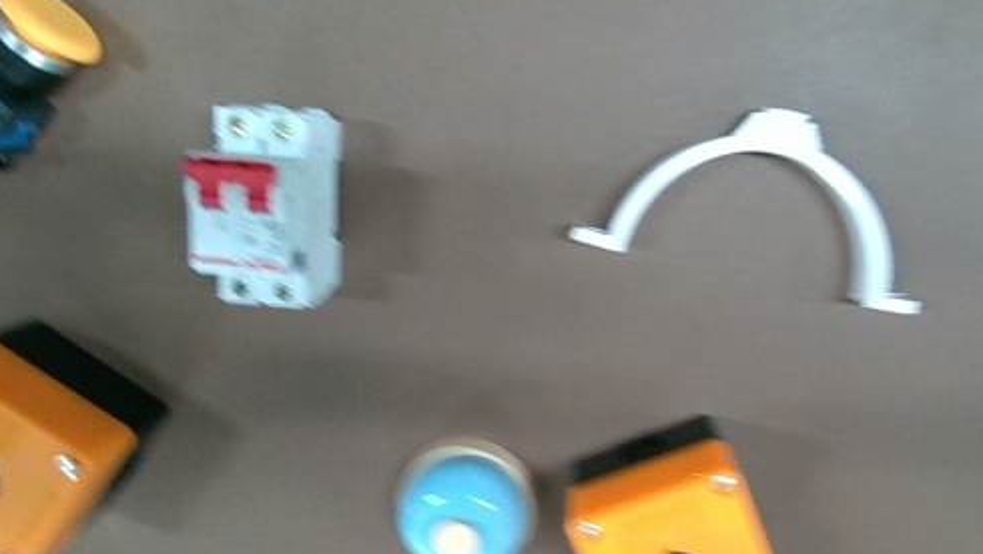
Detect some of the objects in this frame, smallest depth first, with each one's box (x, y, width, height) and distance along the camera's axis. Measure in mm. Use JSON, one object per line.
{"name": "white circuit breaker", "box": [183, 104, 160, 205], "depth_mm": 282}
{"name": "white plastic arch", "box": [568, 108, 355, 207], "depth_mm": 324}

